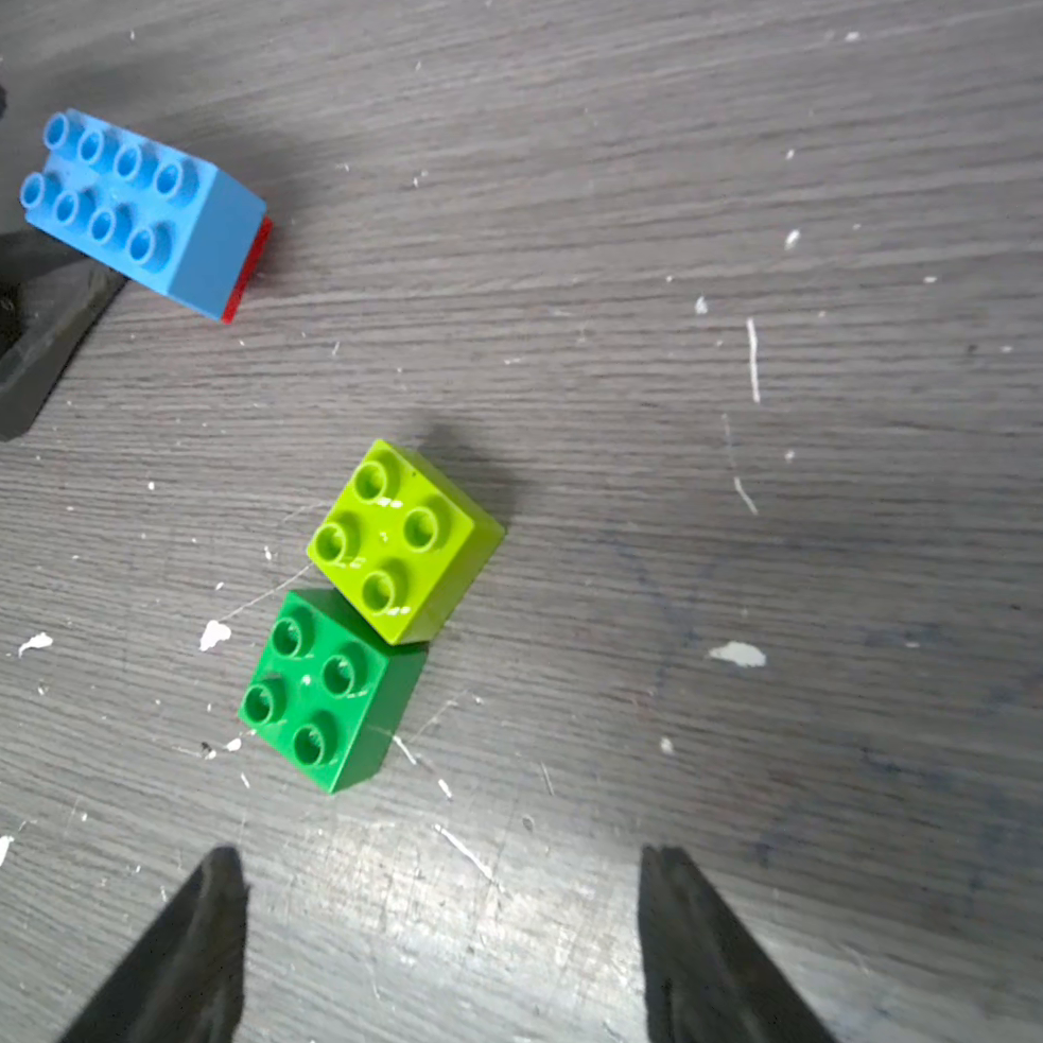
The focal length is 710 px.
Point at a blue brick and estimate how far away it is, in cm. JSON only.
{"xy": [138, 205], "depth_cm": 18.1}
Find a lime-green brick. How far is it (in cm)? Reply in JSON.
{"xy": [399, 539], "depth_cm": 15.6}
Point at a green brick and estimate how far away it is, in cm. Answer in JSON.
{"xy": [331, 691], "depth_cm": 15.5}
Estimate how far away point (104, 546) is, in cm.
22.4
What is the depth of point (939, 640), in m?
0.128
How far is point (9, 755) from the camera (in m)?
0.231
